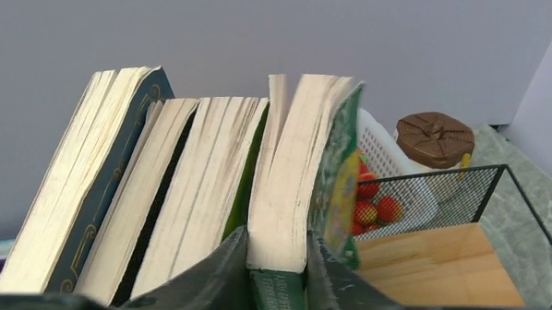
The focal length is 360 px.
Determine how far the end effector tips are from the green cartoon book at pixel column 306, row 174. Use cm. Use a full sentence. The green cartoon book at pixel column 306, row 174 is 2.9 centimetres away.
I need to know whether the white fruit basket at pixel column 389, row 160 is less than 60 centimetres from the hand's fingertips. yep
